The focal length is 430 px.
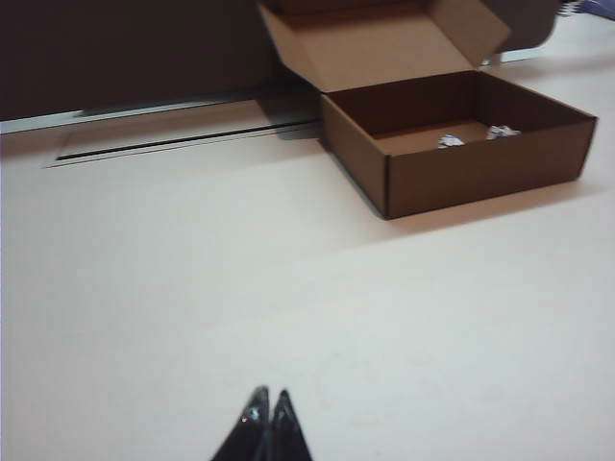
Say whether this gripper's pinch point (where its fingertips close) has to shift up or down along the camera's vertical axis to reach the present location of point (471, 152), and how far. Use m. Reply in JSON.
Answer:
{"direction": "up", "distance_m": 0.106}

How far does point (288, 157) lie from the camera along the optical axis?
51.3cm

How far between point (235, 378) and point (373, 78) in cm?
40.0

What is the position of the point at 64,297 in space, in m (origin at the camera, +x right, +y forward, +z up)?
(-0.191, 0.335, -0.050)

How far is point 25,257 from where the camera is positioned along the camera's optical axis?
382 millimetres

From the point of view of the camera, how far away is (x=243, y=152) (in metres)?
0.53

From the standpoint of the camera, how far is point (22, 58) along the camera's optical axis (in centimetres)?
58.4

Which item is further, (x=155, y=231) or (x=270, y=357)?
(x=155, y=231)

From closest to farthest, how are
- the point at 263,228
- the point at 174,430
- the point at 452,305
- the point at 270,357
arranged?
1. the point at 174,430
2. the point at 270,357
3. the point at 452,305
4. the point at 263,228

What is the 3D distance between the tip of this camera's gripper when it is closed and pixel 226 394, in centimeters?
17.4

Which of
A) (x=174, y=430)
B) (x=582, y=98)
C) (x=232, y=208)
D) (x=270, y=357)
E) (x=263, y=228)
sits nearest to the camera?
(x=174, y=430)

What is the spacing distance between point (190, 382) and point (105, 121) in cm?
52.9

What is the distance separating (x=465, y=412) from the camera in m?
0.23

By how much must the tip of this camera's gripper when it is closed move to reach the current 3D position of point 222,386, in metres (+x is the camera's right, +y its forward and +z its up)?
(-0.046, 0.163, -0.054)

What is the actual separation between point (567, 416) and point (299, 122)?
47.4 cm

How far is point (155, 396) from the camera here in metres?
0.26

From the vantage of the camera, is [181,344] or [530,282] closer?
[181,344]

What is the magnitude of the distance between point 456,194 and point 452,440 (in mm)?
228

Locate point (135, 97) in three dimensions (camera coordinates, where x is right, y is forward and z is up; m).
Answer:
(-0.267, 0.649, 0.199)

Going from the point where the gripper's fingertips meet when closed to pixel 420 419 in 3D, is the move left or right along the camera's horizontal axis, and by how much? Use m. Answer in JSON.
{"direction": "right", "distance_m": 0.065}

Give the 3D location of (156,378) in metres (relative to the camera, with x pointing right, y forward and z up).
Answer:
(-0.097, 0.266, -0.089)

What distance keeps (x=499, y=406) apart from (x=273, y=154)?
375 millimetres

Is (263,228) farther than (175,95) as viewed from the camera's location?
No

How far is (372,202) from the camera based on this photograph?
0.42 m

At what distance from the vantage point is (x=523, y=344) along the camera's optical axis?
26.9 centimetres

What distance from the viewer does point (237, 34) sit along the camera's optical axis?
63.1 cm

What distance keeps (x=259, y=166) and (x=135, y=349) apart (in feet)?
0.87
